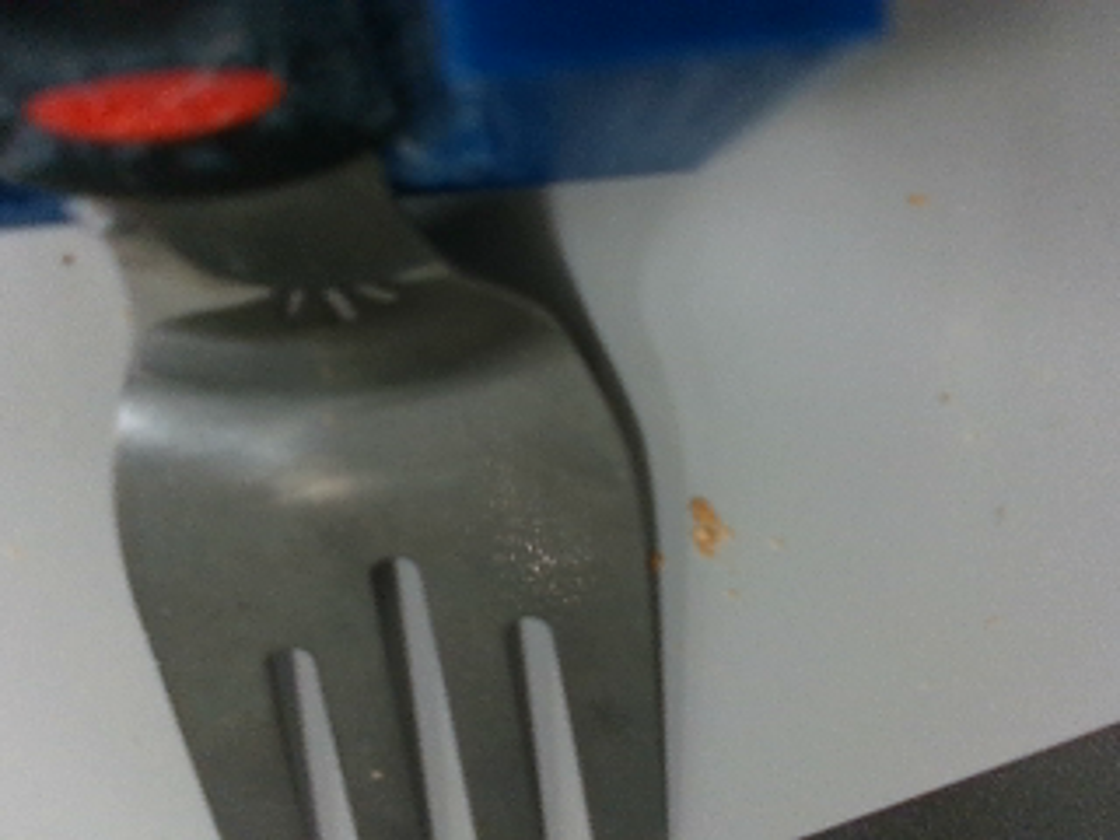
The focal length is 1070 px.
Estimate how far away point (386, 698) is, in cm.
9.2
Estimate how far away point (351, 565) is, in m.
0.09
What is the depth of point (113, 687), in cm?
9.7
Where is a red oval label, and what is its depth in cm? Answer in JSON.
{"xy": [162, 106], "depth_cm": 4.2}
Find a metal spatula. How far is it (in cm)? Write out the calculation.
Location: (323, 428)
Endpoints: (119, 522), (637, 495)
Apparent span = sqrt((637 - 119)^2 + (522 - 495)^2) = 519 px
Real span ≈ 4.0 cm
Depth = focal length * real span / apparent span = 1070 * 4.0 / 519 = 8.2 cm
